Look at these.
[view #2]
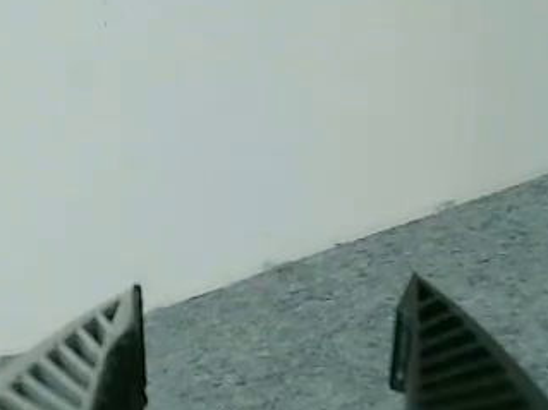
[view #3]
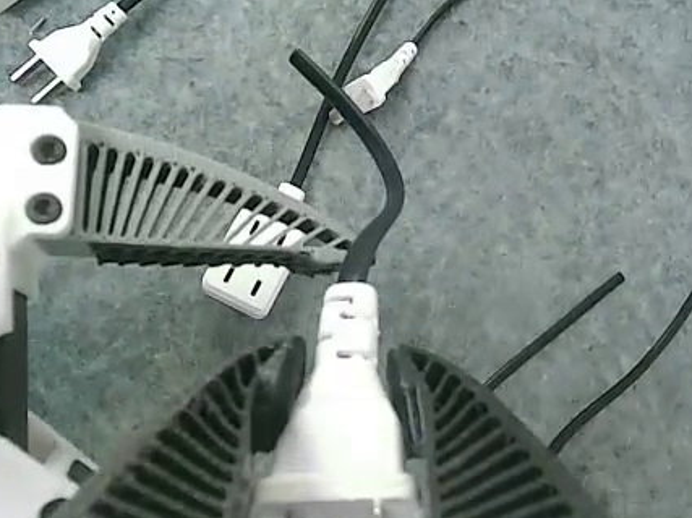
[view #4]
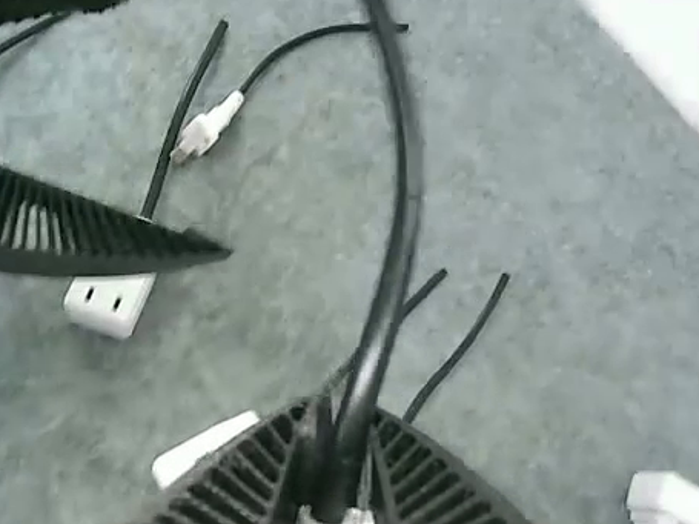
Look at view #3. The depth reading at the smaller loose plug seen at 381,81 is 31.7 cm.
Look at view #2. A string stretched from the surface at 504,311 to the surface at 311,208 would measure 14.5 cm.
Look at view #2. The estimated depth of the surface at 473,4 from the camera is 48.0 cm.
